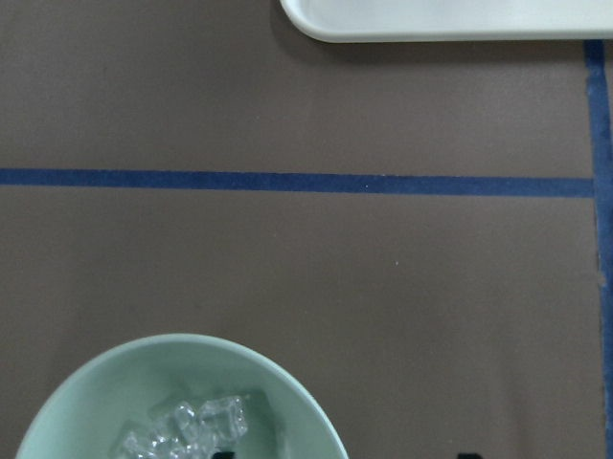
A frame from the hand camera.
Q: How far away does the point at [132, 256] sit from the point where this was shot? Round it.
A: approximately 23 cm
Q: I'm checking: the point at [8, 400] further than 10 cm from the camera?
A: yep
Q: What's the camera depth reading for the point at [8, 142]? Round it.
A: approximately 26 cm
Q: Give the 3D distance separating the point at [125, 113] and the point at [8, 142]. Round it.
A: approximately 7 cm
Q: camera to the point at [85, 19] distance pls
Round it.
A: approximately 26 cm
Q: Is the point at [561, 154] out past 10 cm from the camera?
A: yep
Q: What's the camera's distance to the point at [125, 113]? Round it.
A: approximately 25 cm
